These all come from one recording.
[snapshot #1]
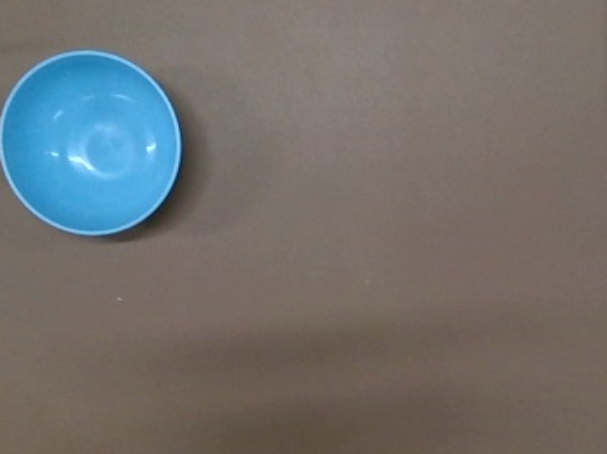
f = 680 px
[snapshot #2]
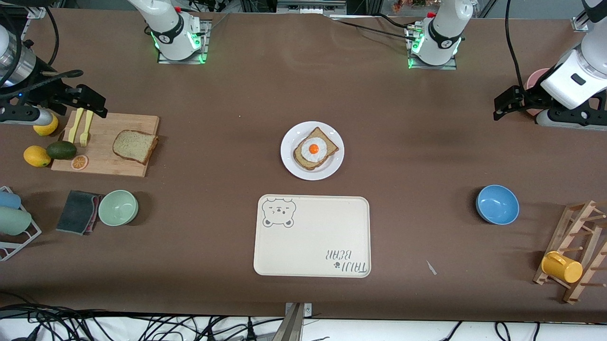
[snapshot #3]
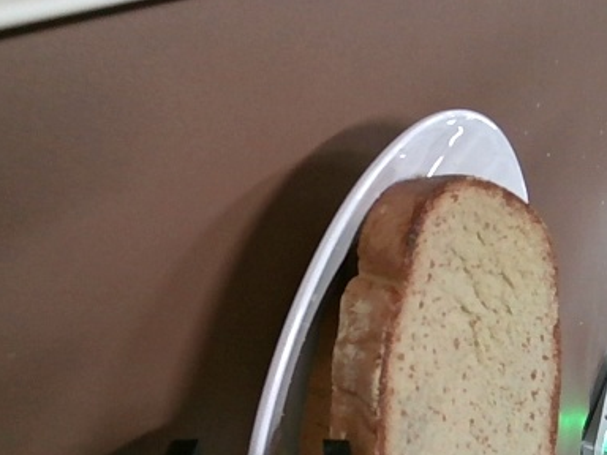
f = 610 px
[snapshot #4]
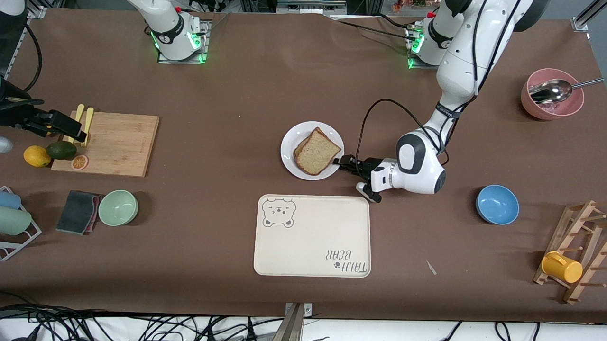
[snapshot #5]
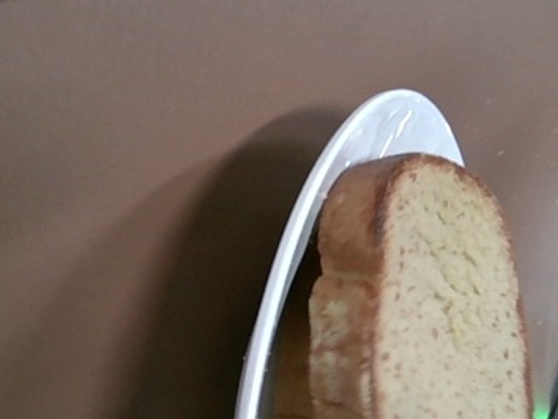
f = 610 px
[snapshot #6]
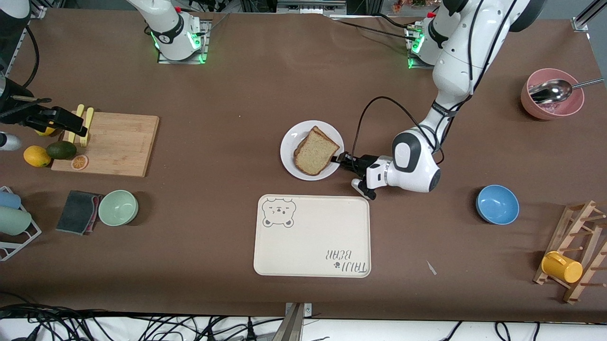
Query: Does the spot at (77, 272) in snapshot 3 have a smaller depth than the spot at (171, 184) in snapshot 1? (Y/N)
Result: Y.
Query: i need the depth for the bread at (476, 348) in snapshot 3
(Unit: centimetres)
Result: About 19 centimeters.
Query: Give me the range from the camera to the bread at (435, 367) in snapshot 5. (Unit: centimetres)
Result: About 16 centimeters.
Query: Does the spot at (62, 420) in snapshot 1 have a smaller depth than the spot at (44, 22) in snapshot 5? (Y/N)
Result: N.
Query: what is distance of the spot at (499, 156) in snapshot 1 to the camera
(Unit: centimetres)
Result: About 55 centimeters.
